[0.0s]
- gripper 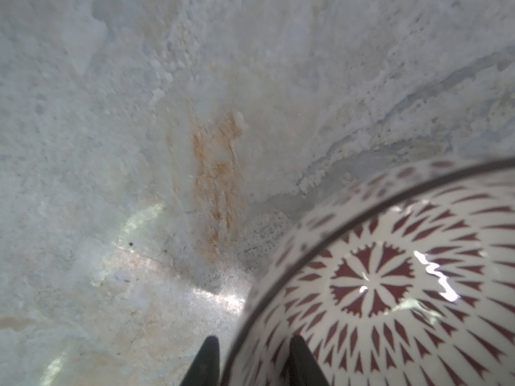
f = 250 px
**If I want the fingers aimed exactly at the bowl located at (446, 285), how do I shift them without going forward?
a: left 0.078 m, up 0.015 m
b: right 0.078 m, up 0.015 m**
b

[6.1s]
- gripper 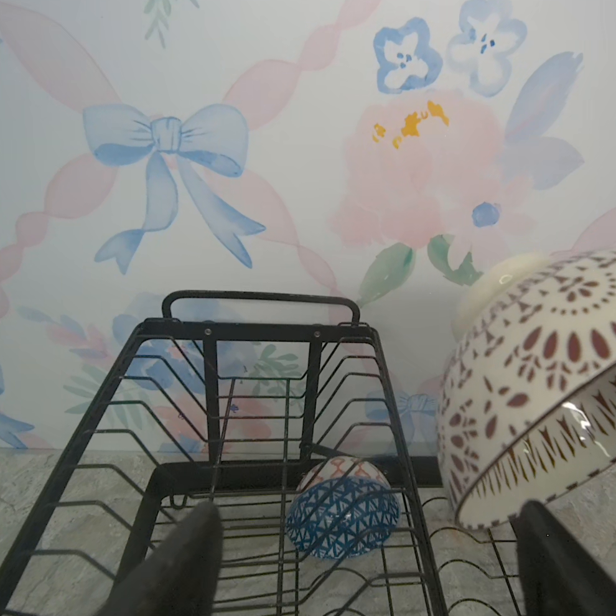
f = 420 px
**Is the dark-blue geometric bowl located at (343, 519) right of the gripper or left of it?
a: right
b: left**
b

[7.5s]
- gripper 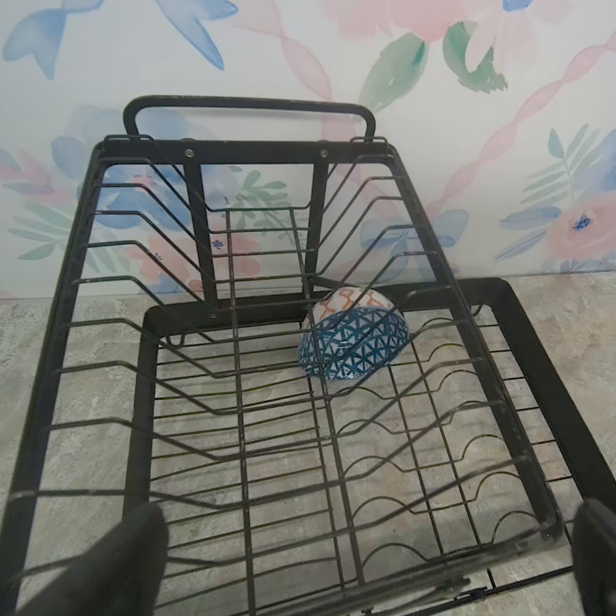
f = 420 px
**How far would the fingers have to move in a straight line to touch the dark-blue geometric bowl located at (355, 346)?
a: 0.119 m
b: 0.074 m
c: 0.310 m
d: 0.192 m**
c

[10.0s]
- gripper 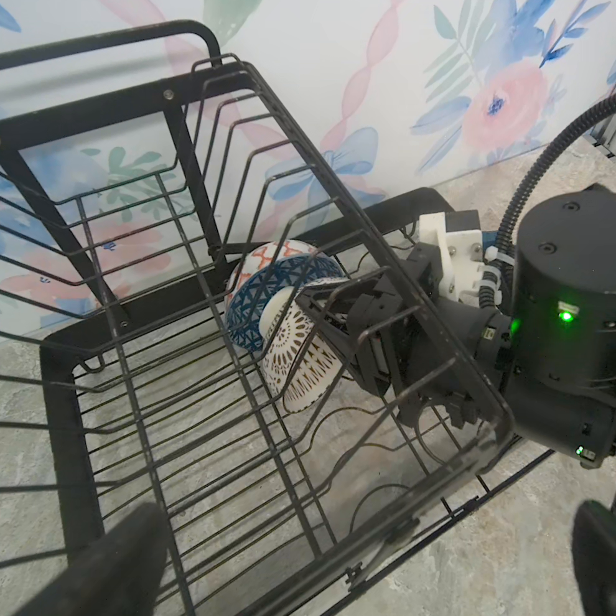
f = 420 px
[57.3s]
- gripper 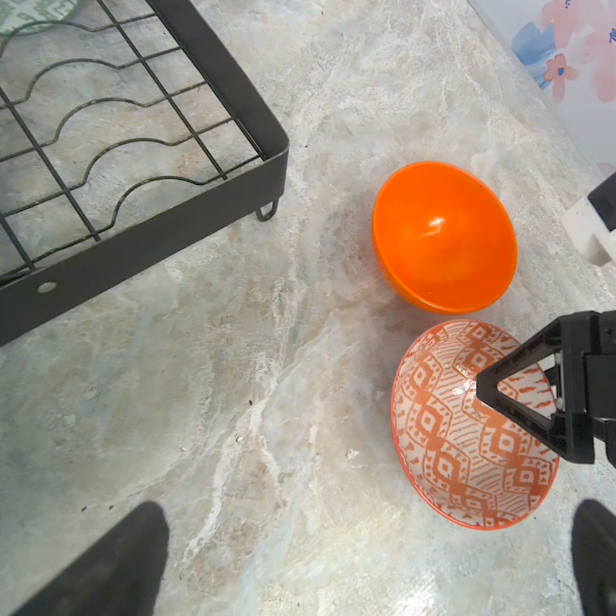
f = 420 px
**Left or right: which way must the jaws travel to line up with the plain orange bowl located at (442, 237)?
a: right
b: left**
a

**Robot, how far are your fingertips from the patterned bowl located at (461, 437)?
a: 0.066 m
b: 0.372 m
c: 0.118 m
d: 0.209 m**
d

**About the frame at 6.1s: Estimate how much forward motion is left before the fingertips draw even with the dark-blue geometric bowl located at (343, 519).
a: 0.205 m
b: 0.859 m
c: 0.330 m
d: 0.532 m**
a

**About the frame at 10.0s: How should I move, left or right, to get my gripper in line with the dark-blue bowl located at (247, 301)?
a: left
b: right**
a

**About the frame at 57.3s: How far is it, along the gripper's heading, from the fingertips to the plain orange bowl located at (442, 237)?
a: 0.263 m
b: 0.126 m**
a

